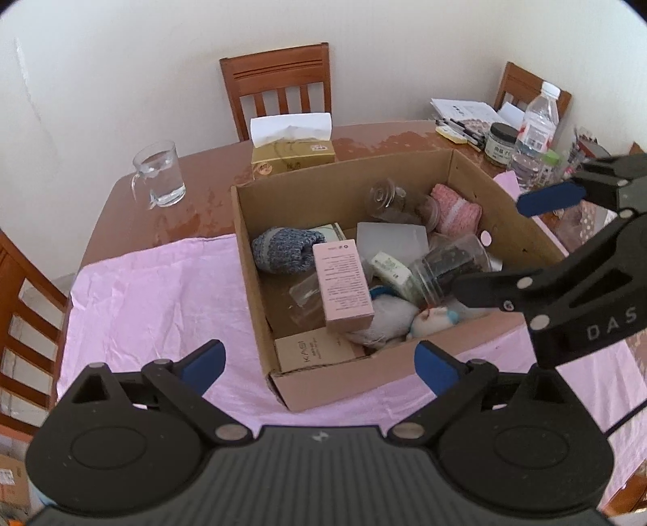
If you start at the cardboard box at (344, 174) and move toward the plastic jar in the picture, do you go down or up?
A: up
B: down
B
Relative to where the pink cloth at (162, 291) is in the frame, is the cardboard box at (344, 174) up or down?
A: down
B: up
B
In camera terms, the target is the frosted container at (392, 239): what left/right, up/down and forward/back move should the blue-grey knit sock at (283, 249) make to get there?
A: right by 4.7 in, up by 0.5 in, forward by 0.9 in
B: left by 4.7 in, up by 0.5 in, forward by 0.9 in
A
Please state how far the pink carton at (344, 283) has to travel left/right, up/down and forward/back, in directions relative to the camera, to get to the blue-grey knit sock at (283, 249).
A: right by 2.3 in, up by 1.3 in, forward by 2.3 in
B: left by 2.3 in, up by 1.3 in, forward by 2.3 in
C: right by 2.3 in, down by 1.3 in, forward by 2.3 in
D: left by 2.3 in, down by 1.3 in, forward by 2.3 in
B
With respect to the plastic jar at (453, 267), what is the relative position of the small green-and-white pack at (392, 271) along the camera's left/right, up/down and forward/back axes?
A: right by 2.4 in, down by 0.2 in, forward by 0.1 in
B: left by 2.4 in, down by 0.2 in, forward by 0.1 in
B
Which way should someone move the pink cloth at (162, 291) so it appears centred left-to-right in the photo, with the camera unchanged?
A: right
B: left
A
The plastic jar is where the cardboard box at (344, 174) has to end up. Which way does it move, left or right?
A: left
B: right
B
